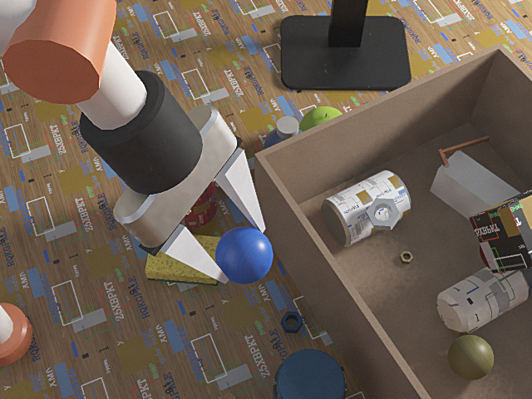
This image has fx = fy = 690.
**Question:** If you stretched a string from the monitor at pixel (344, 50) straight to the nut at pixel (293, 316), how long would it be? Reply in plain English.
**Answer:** 498 millimetres or so.

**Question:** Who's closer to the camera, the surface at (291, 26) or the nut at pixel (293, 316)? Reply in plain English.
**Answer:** The nut at pixel (293, 316) is the nearer one.

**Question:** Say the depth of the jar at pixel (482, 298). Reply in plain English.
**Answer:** That's 895 millimetres.

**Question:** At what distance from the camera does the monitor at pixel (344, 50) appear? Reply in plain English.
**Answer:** About 1196 millimetres from the camera.

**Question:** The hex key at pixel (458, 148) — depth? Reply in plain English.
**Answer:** Looks like 1008 millimetres.

